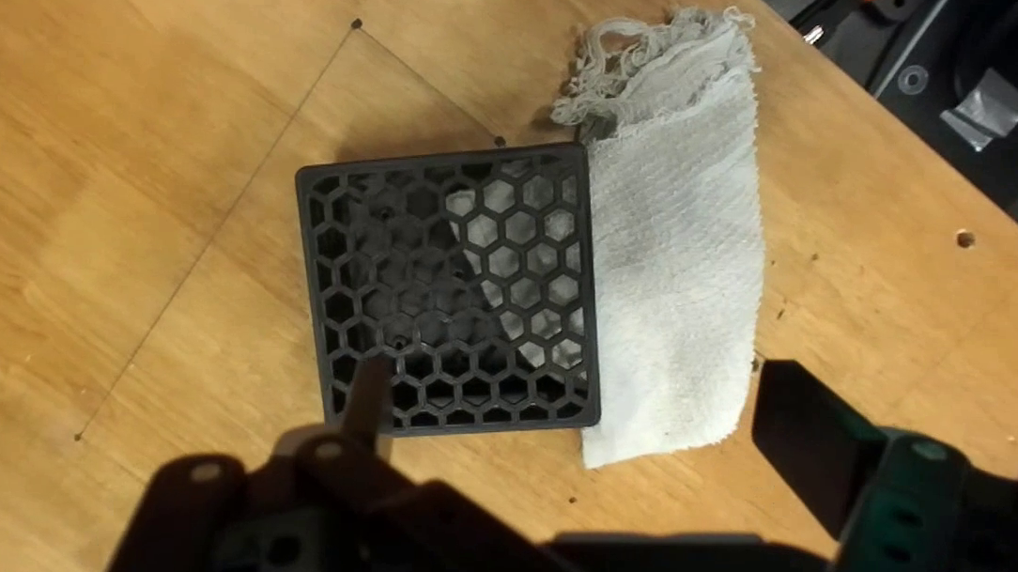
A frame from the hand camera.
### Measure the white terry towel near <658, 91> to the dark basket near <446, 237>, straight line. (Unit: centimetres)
roughly 13 cm

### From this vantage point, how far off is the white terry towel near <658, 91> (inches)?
13 in from the camera.

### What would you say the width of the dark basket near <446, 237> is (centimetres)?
Roughly 13 cm.

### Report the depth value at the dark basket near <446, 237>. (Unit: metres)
Roughly 0.33 m.

